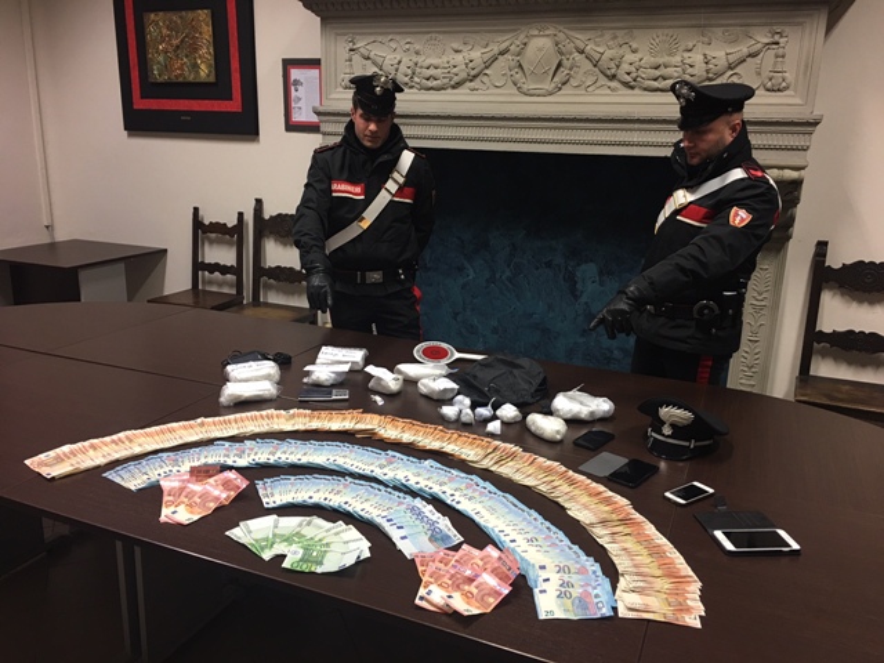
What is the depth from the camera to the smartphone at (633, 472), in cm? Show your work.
Opposite edges: (607, 478), (658, 466)
Actual size across the line of sight ≈ 13.4 cm
Apparent size = √((658 - 607)² + (478 - 466)²) = 52 px
Focal length ≈ 740 px
Distance = focal length · actual size / apparent size = 740 · 13.4 / 52 = 190.7 cm
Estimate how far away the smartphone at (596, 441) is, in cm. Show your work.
Opposite edges: (573, 444), (614, 436)
Actual size across the line of sight ≈ 11.9 cm
Apparent size = √((614 - 573)² + (444 - 436)²) = 42 px
Distance = focal length · actual size / apparent size = 740 · 11.9 / 42 = 209.7 cm
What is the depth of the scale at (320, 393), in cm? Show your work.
Opposite edges: (298, 394), (349, 394)
Actual size across the line of sight ≈ 16.2 cm
Apparent size = 349 - 298 = 51 px
Distance = focal length · actual size / apparent size = 740 · 16.2 / 51 = 235.1 cm
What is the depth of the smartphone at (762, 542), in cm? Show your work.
Opposite edges: (716, 541), (794, 540)
Actual size across the line of sight ≈ 16.8 cm
Apparent size = √((794 - 716)² + (541 - 540)²) = 78 px
Distance = focal length · actual size / apparent size = 740 · 16.8 / 78 = 159.4 cm
